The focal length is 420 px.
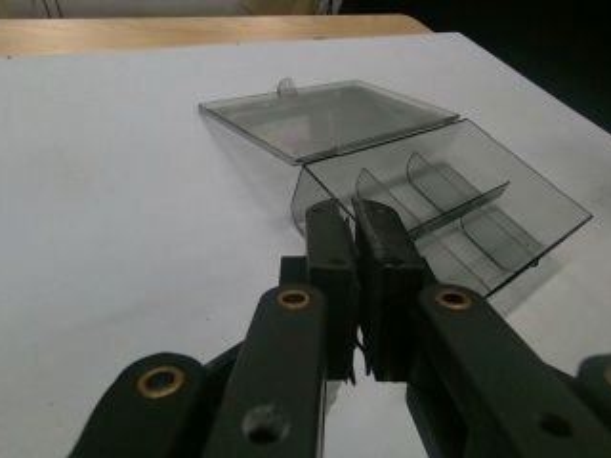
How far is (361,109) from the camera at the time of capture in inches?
15.33

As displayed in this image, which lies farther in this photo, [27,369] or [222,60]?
[222,60]

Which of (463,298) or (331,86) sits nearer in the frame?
(463,298)

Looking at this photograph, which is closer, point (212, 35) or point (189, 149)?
point (189, 149)

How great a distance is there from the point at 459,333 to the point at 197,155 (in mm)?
260

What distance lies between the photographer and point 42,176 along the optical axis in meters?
0.245

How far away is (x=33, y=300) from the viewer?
0.195m

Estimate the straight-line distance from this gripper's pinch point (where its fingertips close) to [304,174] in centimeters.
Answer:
13.9

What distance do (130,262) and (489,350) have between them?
202 millimetres

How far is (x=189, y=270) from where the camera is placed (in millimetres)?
230

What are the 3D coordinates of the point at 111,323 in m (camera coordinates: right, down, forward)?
(-0.093, 0.045, 0.198)

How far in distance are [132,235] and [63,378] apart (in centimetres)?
8.4

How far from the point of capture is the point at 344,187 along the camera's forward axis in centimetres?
29.6

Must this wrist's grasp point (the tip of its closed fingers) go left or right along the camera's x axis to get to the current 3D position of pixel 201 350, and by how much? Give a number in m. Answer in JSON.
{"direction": "left", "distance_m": 0.060}

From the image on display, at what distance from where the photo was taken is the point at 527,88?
1.836ft

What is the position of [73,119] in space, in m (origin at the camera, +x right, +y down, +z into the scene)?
(-0.161, -0.076, 0.286)

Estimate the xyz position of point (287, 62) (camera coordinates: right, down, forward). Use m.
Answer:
(-0.019, -0.173, 0.428)

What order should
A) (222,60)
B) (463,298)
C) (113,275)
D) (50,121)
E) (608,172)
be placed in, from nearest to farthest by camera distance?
1. (463,298)
2. (113,275)
3. (50,121)
4. (222,60)
5. (608,172)

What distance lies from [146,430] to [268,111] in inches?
12.74

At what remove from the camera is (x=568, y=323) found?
0.928 feet

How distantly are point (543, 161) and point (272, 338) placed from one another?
0.459m

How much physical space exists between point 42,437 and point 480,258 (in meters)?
0.275

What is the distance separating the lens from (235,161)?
30.2cm

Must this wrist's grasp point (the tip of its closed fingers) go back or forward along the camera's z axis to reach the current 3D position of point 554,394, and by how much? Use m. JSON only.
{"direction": "back", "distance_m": 0.059}

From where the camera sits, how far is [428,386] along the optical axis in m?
0.074

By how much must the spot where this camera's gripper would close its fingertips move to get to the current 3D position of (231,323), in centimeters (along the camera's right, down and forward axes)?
(-4.8, 4.7, 10.4)

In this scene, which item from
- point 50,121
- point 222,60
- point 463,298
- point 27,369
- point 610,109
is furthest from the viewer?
point 610,109
